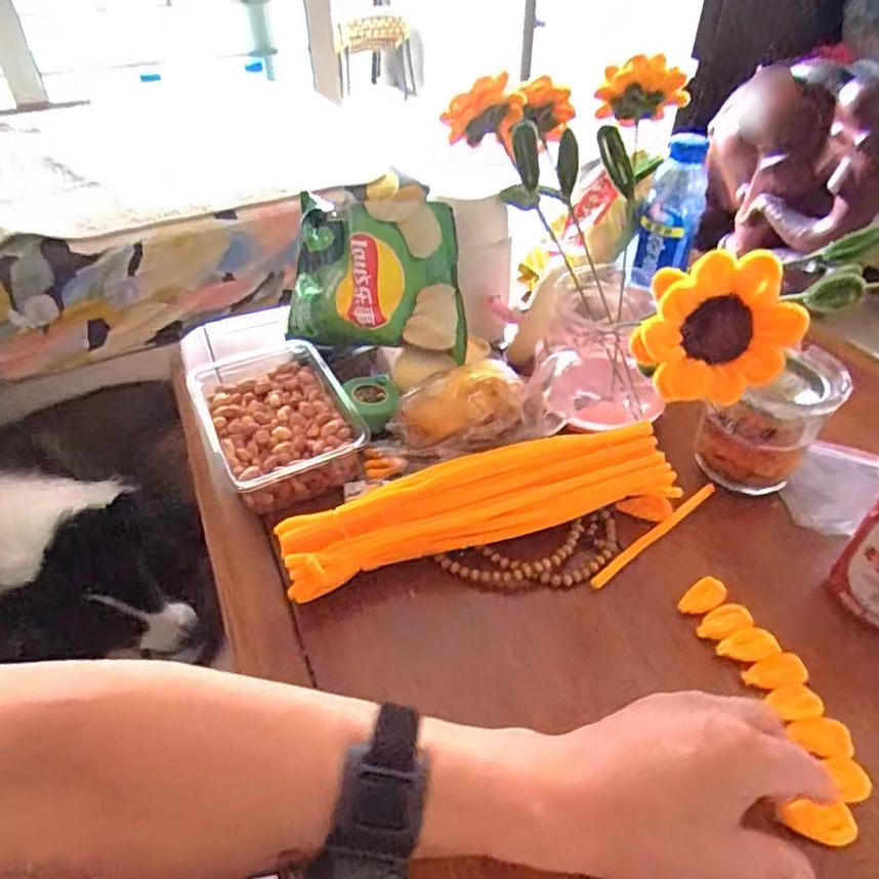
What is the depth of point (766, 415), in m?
0.476
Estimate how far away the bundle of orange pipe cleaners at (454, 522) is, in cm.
47.6
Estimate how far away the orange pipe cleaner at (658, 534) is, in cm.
48.7
